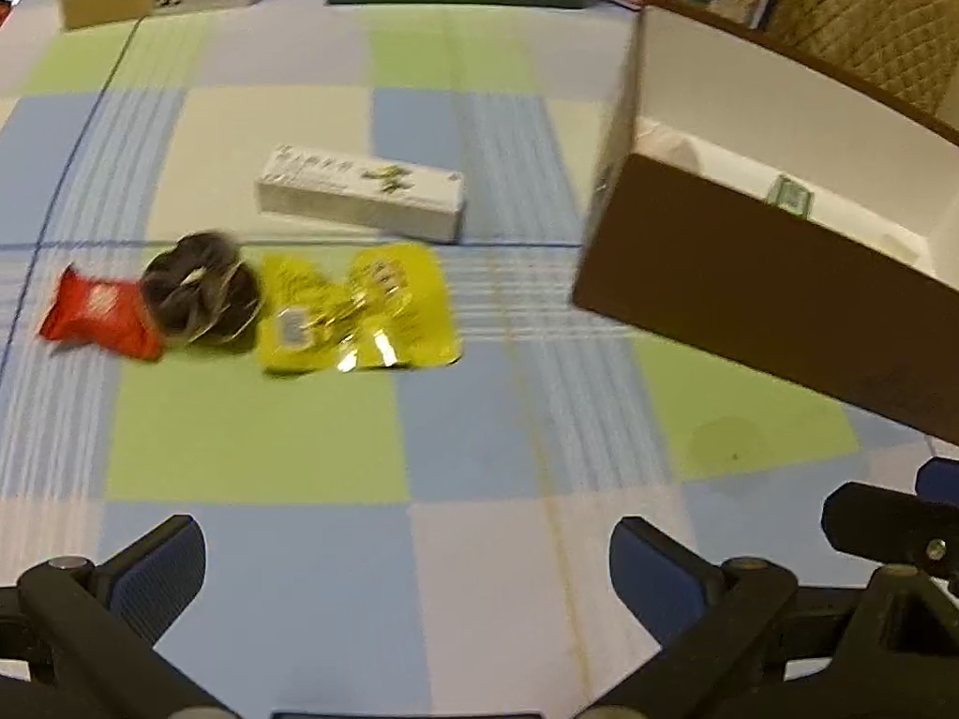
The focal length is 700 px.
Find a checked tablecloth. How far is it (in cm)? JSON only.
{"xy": [278, 444], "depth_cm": 34.3}
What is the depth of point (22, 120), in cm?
46.6
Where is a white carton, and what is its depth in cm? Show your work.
Position in the image: (360, 193)
Opposite edges: (259, 174), (463, 210)
Apparent size = sqrt((463 - 259)^2 + (210 - 174)^2) = 207 px
Actual size: about 12.8 cm
Distance from the camera = focal length * actual size / apparent size = 700 * 12.8 / 207 = 43.3 cm
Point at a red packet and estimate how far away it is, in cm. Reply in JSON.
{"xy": [100, 315], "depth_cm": 34.9}
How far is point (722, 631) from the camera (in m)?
0.076
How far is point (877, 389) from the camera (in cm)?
38.4
